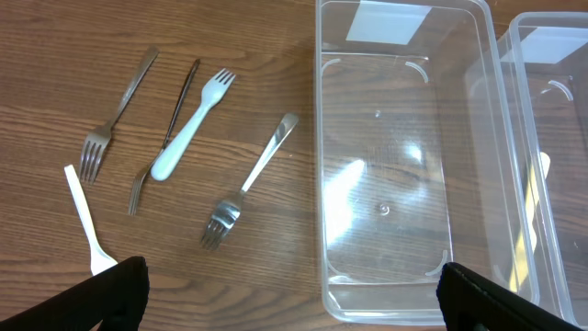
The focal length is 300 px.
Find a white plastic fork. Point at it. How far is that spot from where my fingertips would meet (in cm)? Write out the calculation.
Where the fingertips would meet: at (292, 271), depth ≈ 9.5 cm
White plastic fork: at (215, 88), depth ≈ 36.4 cm
Ahead = object depth - fingertip depth = 36.4 - 9.5 = 26.9 cm
Right of the fingertips ≈ -9.6 cm
Down from the fingertips ≈ -12.8 cm
Straight-line distance = sqrt(ahead^2 + right^2 + down^2) = sqrt(26.9^2 + (-9.6)^2 + (-12.8)^2) = 31.3 cm
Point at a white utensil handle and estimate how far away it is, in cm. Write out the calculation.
Location: (168, 159)
Edges: (155, 178), (204, 105)
Size in pixels = sqrt((204 - 155)^2 + (178 - 105)^2) = 88 px
Physical size ≈ 10.3 cm
Depth = focal length * physical size / size in pixels = 300 * 10.3 / 88 = 35.1 cm
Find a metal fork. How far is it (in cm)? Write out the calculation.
Location: (227, 211)
Edges: (205, 248), (289, 113)
Size in pixels = sqrt((289 - 205)^2 + (248 - 113)^2) = 159 px
Physical size ≈ 18.6 cm
Depth = focal length * physical size / size in pixels = 300 * 18.6 / 159 = 35.1 cm
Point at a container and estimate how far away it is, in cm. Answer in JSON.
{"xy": [421, 210], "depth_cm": 35.8}
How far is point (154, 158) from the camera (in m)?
0.345
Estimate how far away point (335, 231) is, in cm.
34.4
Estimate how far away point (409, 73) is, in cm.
39.9
